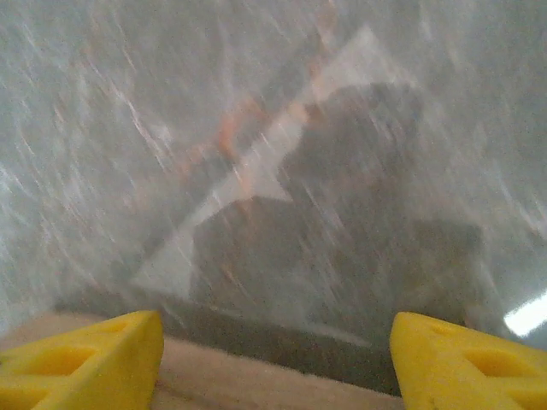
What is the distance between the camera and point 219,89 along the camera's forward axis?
0.090 metres

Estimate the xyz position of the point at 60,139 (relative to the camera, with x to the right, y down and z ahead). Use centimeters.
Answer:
(-6.8, -2.0, 10.5)

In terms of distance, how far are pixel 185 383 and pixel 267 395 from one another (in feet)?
0.077

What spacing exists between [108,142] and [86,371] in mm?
65

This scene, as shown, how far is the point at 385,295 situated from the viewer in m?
0.092

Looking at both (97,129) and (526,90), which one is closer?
(526,90)

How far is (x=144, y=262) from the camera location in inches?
4.21

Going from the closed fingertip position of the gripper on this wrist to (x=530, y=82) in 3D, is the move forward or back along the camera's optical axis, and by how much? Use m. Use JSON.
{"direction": "back", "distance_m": 0.019}

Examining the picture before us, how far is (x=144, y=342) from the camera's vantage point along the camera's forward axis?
0.082 metres

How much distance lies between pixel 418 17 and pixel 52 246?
0.426 feet

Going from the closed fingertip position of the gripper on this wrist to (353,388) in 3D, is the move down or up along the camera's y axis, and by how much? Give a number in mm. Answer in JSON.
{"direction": "down", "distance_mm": 19}

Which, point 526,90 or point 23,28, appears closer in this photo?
point 526,90

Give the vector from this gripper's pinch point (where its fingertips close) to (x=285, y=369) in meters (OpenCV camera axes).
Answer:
(0.002, 0.017, 0.010)

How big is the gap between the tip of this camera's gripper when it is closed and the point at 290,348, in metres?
0.013

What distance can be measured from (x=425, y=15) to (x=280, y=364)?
103mm

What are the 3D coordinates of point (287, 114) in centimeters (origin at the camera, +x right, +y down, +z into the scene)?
(0.3, -2.3, 8.8)

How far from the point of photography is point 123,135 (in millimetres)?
99

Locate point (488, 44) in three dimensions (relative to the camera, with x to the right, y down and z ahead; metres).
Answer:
(0.048, -0.036, 0.075)

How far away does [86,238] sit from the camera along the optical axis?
0.361 feet

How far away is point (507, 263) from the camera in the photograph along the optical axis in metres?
0.083

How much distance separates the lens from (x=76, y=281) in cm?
11.5

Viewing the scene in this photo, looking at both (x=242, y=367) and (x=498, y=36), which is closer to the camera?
(x=498, y=36)

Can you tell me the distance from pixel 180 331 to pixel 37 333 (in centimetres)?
4.9

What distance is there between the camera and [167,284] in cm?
10.7
